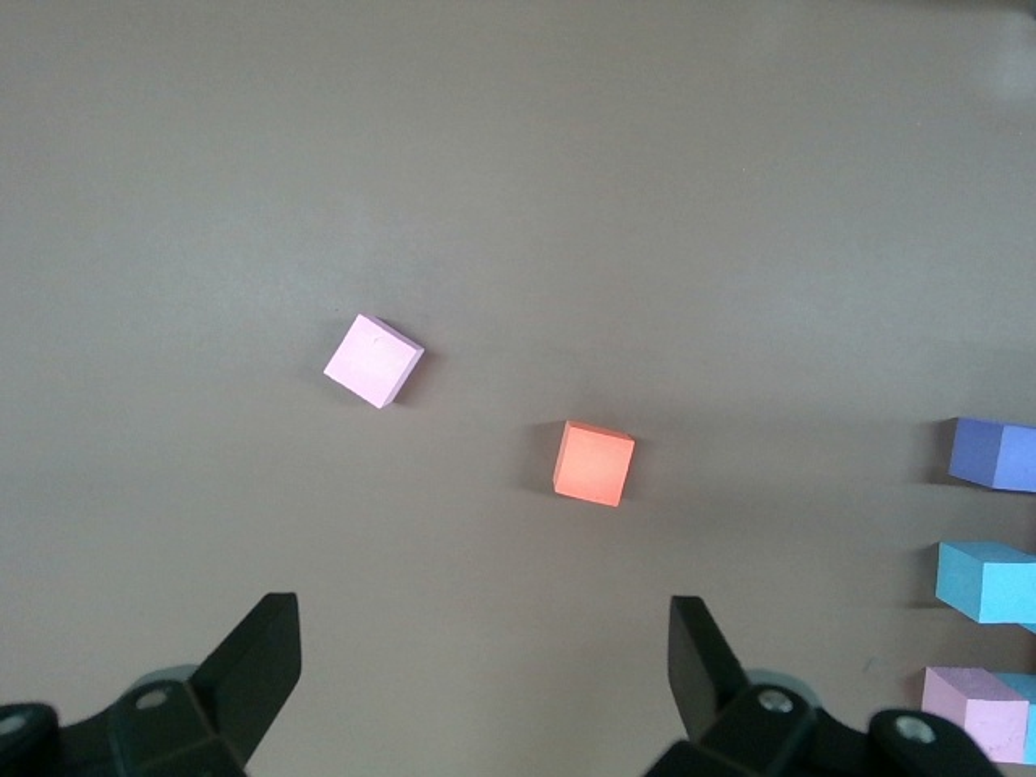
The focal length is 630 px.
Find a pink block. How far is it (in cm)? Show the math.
Location: (373, 363)
Edges: (343, 341), (403, 379)
Size in pixels = √((403 - 343)² + (379 - 341)²) = 71 px
Real size ≈ 6.3 cm
Distance = focal length · real size / size in pixels = 630 · 6.3 / 71 = 55.9 cm
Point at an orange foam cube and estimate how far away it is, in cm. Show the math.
Location: (594, 454)
Edges: (583, 499), (601, 427)
Size in pixels = √((601 - 583)² + (499 - 427)²) = 74 px
Real size ≈ 6.8 cm
Distance = focal length · real size / size in pixels = 630 · 6.8 / 74 = 57.9 cm
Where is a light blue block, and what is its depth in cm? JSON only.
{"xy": [988, 578], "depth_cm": 57.8}
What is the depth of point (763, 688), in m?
0.115
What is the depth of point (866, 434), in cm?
62.9
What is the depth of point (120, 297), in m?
0.606
